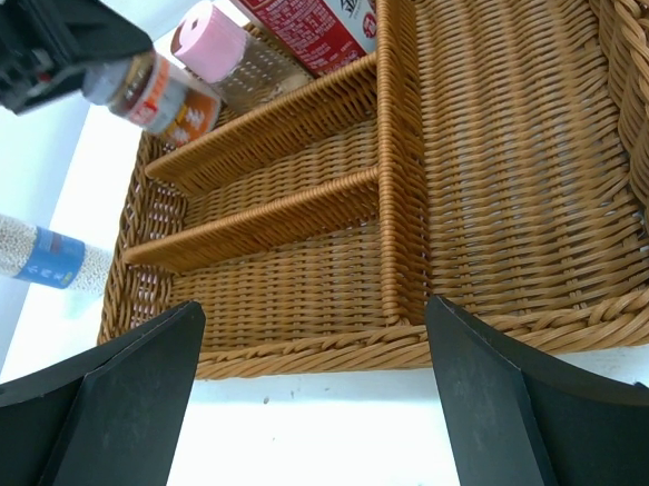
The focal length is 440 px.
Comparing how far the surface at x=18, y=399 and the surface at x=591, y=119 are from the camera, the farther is the surface at x=591, y=119.
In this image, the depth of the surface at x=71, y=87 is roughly 339 millimetres.
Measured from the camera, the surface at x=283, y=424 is 289 millimetres away.
